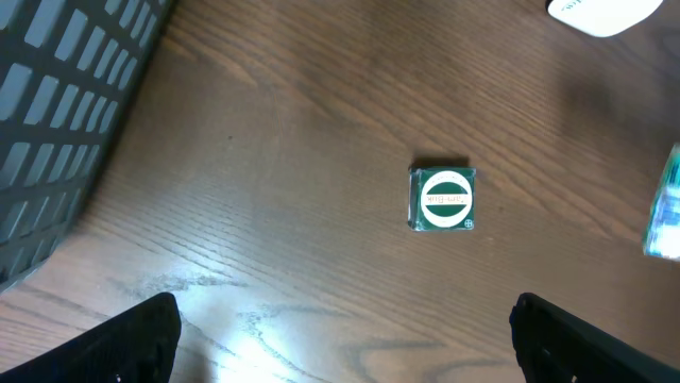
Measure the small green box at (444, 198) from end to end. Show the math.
Real span ≈ 6.6 cm
Endpoints: (409, 198), (473, 198)
Span in the image = 473 - 409 = 64 px
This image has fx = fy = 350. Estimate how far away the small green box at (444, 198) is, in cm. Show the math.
Depth = focal length × real span / span in the image = 350 × 6.6 / 64 = 36.1 cm
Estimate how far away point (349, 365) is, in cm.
36.4
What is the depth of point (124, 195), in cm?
31.6
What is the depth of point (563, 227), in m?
0.400
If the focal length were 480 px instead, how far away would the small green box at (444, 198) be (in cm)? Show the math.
Depth = focal length × real span / span in the image = 480 × 6.6 / 64 = 49.5 cm
